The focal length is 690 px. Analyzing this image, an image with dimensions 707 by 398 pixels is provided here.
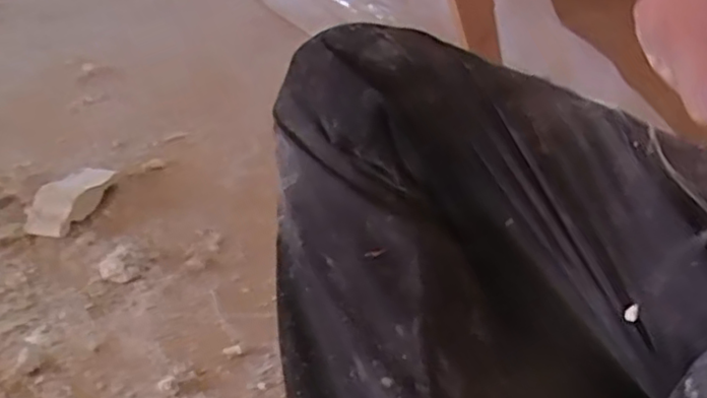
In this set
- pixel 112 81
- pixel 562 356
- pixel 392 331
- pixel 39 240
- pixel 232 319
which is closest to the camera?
pixel 392 331

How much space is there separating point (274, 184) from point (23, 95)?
0.405 metres

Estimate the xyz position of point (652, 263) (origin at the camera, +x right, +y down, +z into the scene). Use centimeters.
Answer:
(18.1, 3.9, 41.6)

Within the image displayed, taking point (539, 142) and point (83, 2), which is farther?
point (83, 2)

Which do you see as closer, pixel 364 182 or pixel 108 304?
pixel 364 182

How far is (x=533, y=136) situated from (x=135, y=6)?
92.3 centimetres

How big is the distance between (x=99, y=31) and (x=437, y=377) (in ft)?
3.052

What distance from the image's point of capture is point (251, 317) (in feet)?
2.033

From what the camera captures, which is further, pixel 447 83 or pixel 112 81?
pixel 112 81

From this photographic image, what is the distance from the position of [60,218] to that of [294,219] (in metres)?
0.326

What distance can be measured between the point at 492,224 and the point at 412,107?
0.097m

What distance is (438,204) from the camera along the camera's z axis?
0.463 metres

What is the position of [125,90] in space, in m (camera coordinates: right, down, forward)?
(-0.306, -0.145, 0.924)

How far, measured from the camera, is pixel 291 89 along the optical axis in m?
0.525

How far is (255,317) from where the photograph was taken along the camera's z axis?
620 millimetres

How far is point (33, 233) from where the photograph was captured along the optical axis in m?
0.698

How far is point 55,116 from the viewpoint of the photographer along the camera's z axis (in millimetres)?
871

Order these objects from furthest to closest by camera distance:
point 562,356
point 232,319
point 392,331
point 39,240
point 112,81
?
point 112,81, point 39,240, point 232,319, point 562,356, point 392,331

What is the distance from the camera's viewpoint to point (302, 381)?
18.17 inches

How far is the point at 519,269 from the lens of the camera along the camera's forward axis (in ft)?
1.551

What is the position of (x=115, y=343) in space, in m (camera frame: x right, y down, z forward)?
(-0.208, 0.126, 0.601)

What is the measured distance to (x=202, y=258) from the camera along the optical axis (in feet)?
2.229

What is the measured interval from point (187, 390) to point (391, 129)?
0.277 metres
